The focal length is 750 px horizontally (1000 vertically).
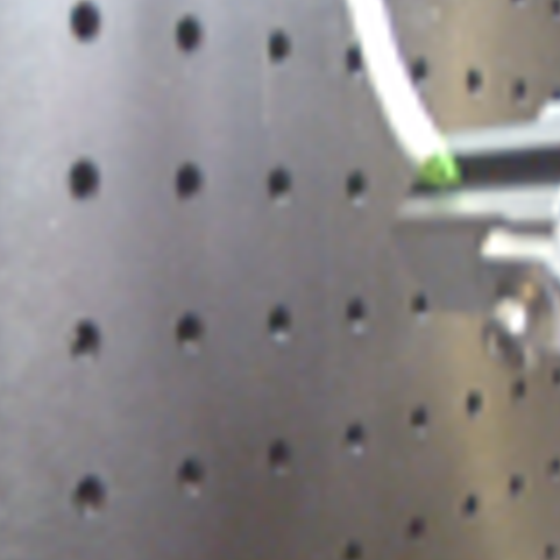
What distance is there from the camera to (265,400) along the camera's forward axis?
17.9 centimetres

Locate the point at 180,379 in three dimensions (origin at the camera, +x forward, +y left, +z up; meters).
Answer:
(0.164, 0.022, -0.017)

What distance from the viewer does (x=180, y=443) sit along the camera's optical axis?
0.541 ft

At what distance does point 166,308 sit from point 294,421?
0.042 m

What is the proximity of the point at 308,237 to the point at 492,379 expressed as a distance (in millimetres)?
84

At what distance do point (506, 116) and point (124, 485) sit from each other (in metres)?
0.150

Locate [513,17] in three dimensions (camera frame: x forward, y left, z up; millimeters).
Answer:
(233, -78, 65)

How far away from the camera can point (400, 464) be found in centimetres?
20.8

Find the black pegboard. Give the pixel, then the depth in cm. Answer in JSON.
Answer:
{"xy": [60, 223], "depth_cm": 14.6}

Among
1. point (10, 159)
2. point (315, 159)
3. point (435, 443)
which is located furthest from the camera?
point (435, 443)

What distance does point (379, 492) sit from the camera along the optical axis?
0.203 metres

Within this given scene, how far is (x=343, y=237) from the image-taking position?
192 millimetres

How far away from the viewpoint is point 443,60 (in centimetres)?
21.2

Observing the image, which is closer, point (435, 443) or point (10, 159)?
point (10, 159)

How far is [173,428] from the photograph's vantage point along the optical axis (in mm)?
164

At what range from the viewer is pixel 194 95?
164 millimetres

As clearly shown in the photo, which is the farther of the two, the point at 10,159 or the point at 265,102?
the point at 265,102

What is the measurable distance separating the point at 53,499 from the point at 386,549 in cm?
10.0
